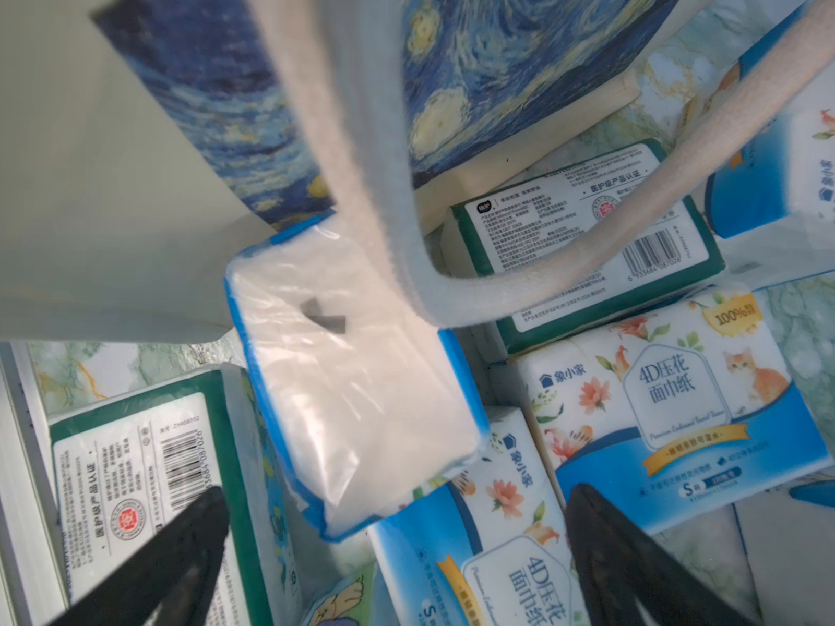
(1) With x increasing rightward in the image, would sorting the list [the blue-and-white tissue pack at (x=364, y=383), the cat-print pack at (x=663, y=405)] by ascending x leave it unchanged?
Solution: Yes
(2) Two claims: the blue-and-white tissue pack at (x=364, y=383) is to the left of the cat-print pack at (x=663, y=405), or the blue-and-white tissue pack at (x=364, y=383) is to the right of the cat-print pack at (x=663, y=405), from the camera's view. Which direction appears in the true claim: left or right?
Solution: Left
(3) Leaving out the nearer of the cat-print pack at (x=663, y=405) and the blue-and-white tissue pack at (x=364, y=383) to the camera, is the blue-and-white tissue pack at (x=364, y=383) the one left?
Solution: No
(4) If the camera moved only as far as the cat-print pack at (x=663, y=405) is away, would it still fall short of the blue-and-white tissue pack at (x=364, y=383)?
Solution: No
